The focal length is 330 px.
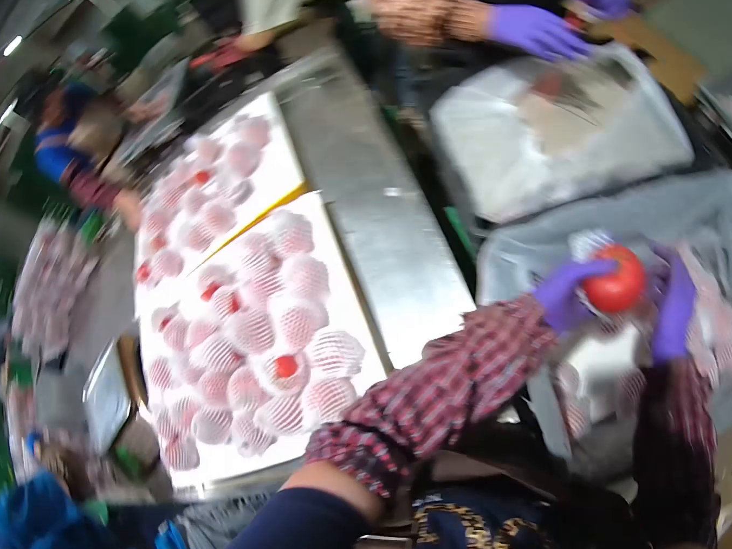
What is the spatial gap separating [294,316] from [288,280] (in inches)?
3.38

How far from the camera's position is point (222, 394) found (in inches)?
22.39

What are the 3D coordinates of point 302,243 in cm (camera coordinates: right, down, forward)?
(-11.6, -5.7, 60.5)

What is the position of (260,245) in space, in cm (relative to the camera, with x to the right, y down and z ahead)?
(-19.8, -5.6, 60.0)

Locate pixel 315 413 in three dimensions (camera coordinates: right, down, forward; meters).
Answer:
(-0.077, 0.201, 0.452)

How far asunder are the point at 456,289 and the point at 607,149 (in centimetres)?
33.3

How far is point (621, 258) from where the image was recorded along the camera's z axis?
0.27 m

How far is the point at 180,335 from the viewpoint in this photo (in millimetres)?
620

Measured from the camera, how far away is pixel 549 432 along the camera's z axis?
31.1 cm

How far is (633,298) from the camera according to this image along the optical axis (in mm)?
263

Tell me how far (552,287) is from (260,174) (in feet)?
2.26

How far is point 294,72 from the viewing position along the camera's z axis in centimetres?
94.9

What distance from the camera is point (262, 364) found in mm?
520

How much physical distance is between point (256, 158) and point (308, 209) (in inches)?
11.32

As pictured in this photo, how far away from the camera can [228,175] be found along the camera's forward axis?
785 millimetres

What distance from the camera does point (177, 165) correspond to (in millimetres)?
876
